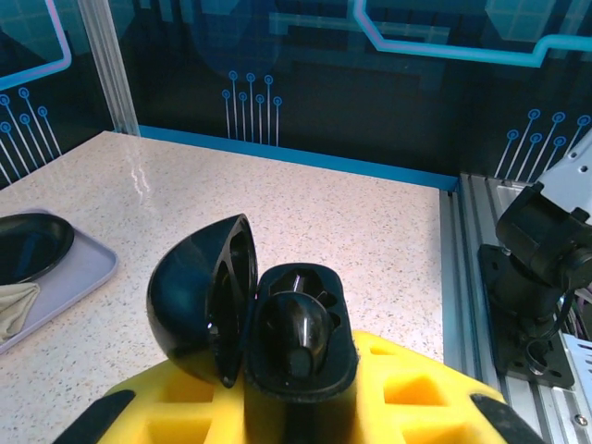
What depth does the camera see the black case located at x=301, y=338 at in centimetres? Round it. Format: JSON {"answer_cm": 6}
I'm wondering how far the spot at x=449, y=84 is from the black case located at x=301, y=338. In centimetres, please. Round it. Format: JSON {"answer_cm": 64}
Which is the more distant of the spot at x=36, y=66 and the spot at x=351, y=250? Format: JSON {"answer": "spot at x=36, y=66"}
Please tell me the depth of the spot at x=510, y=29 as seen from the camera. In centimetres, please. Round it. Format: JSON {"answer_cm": 53}
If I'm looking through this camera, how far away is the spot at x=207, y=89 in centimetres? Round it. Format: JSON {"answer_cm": 73}
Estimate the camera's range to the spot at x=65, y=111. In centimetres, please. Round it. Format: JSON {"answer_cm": 68}
